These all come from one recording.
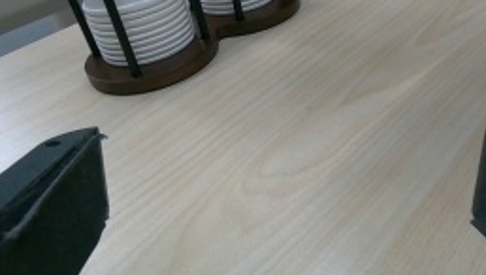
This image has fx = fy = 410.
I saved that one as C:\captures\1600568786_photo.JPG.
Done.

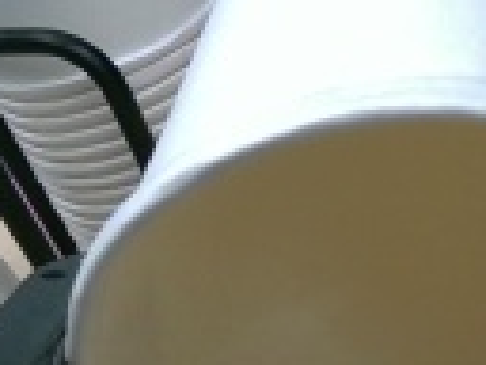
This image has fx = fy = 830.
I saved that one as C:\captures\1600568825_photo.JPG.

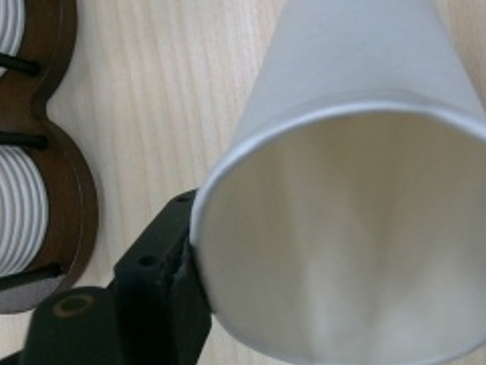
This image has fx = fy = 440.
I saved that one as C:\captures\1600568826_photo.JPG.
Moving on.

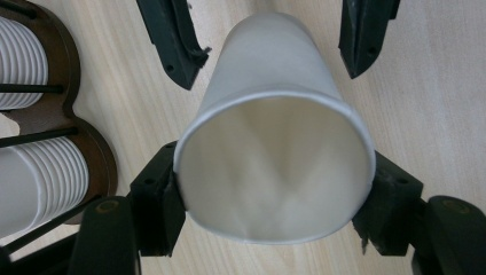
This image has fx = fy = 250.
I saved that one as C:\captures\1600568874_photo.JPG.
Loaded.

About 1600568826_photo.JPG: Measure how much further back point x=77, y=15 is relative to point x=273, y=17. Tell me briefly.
How much farther point x=77, y=15 is than point x=273, y=17 from the camera: 4.1 cm.
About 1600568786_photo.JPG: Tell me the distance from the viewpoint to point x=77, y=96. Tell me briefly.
The distance between the lens and point x=77, y=96 is 30.5 cm.
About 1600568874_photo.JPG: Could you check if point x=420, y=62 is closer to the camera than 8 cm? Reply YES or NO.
NO
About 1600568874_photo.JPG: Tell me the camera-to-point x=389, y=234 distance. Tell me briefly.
The camera is separated from point x=389, y=234 by 6.7 cm.
